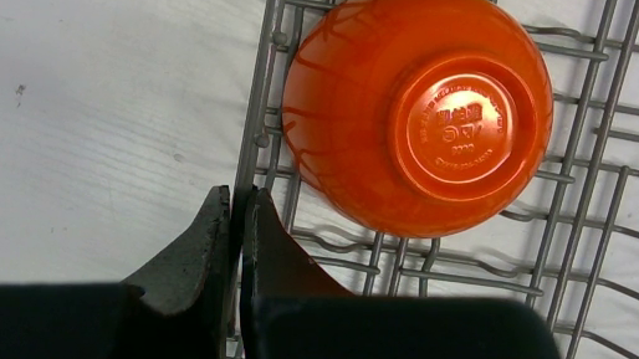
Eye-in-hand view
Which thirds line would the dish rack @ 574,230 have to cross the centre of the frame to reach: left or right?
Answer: Left
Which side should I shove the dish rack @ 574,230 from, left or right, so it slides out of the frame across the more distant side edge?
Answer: Right
